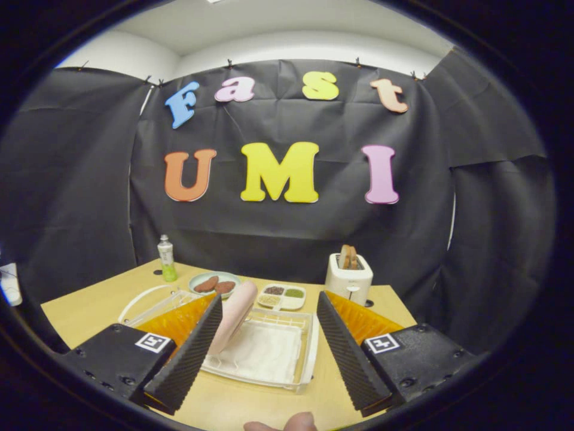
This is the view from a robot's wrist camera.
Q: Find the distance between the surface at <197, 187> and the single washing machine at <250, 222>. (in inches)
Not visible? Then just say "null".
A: null
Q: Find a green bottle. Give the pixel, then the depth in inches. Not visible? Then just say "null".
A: <166, 258>, 23.6 inches
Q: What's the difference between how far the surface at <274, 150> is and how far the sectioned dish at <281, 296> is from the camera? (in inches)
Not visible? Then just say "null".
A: 8.2
